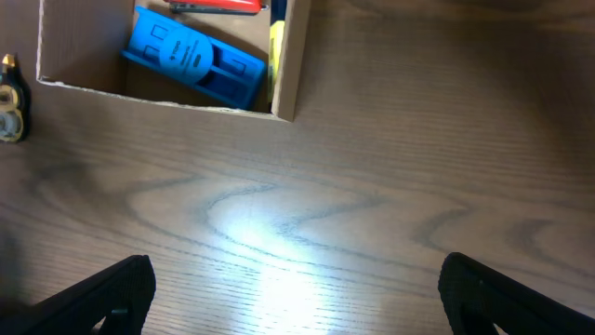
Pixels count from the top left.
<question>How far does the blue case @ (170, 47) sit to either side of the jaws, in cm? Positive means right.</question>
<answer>-12.1</answer>
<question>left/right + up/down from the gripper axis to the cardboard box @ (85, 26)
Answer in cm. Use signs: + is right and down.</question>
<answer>[-18.3, -7.4]</answer>
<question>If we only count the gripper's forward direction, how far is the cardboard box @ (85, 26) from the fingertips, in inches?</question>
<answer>8.4</answer>
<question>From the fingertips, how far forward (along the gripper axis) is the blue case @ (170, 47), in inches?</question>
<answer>9.3</answer>
